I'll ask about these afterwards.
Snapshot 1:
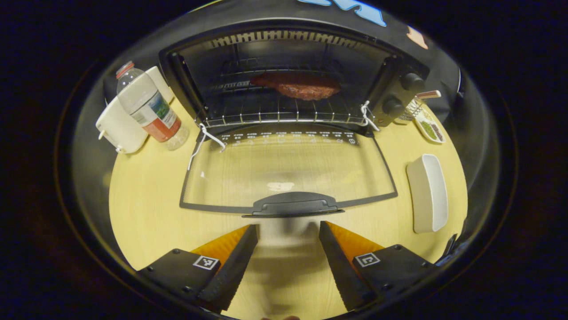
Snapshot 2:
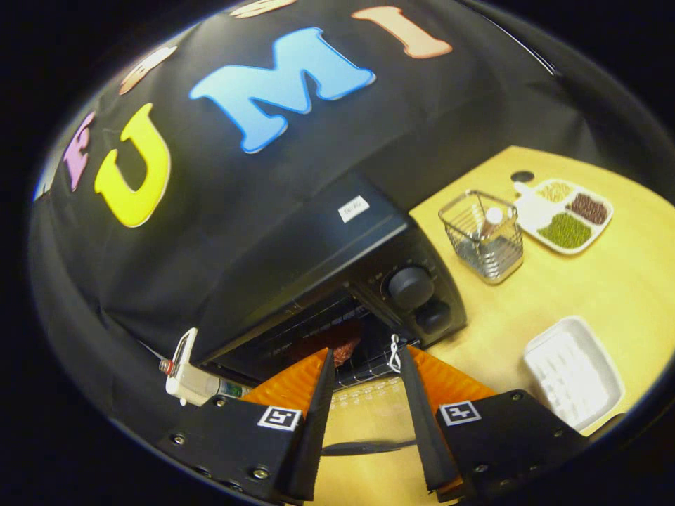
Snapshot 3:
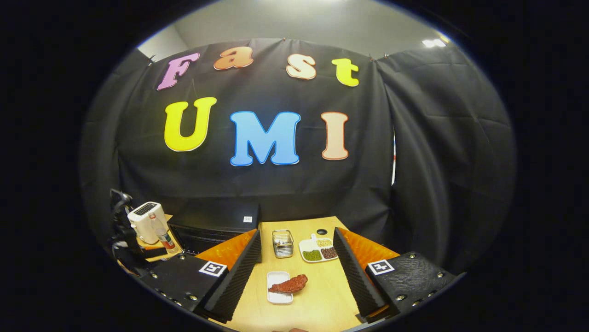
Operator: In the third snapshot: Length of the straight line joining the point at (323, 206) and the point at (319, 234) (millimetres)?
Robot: 214 millimetres.
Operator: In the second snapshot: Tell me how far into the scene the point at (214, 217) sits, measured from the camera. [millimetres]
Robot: 450 millimetres.
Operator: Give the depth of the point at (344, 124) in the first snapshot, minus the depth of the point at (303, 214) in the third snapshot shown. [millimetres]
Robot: -588 millimetres.
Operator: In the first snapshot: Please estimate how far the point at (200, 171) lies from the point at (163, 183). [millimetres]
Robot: 98 millimetres.
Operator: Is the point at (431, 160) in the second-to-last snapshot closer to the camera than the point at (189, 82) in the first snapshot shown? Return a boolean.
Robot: False
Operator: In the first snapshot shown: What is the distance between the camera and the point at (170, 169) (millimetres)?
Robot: 208 millimetres.
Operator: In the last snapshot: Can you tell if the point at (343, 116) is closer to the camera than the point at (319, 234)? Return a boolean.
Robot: False
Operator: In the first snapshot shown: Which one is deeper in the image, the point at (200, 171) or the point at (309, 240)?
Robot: The point at (200, 171).
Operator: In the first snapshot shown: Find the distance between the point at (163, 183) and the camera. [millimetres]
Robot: 195 millimetres.
